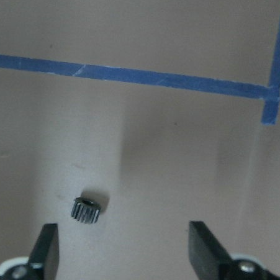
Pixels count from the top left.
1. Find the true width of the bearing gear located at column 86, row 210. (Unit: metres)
Approx. 0.021 metres
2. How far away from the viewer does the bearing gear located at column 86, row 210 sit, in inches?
Approx. 8.8 inches
